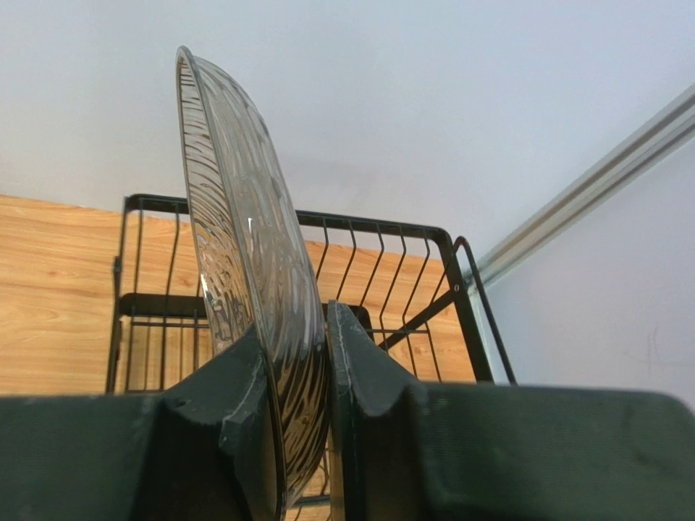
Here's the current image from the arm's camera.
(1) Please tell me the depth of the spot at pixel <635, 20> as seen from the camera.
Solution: 0.416 meters
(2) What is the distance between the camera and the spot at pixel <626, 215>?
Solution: 0.557 meters
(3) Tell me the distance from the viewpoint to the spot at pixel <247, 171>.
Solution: 0.133 meters
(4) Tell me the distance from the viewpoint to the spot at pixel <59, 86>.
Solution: 0.406 meters
